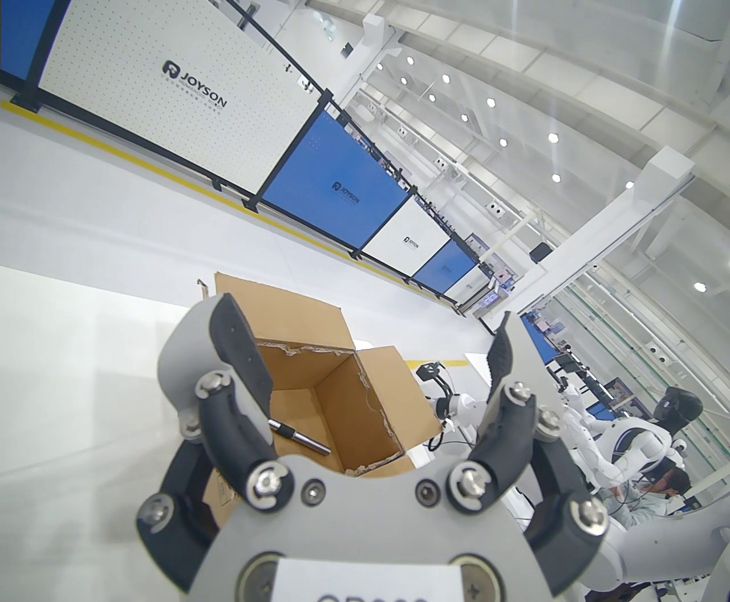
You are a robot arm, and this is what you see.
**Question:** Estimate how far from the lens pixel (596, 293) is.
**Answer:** about 244.0 inches

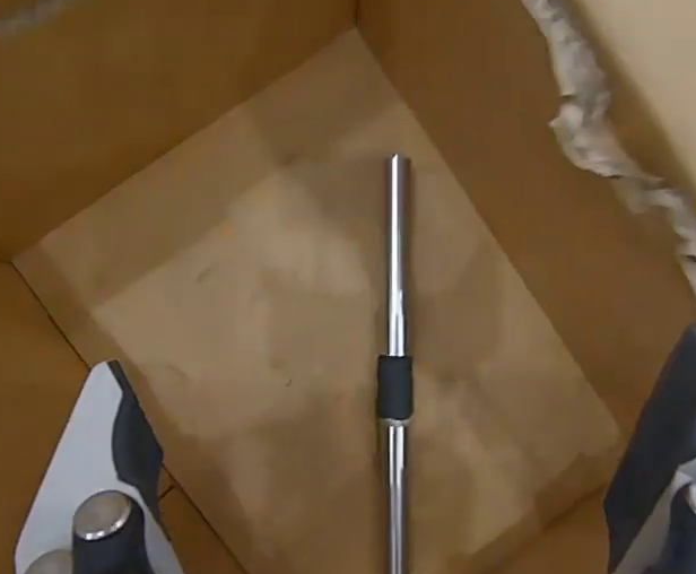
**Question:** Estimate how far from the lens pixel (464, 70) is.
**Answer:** about 8.4 inches

